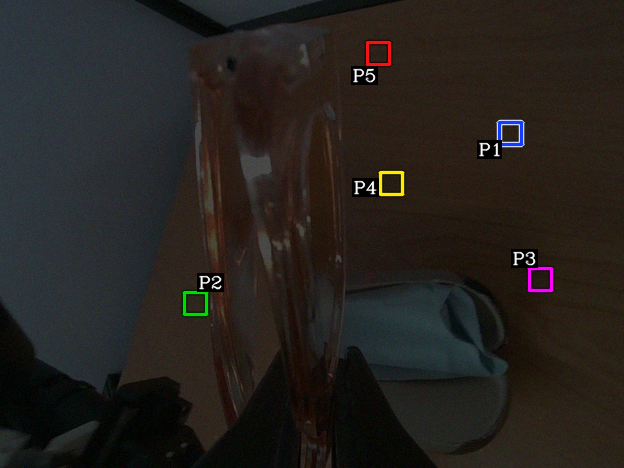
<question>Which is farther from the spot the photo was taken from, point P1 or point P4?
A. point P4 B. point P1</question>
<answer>A</answer>
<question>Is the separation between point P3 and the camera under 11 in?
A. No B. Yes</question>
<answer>B</answer>
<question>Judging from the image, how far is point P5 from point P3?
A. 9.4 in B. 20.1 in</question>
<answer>A</answer>
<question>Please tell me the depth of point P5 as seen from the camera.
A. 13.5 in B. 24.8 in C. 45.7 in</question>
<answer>A</answer>
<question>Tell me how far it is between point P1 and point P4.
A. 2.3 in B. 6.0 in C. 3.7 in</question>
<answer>C</answer>
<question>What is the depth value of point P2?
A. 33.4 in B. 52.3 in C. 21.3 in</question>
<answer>C</answer>
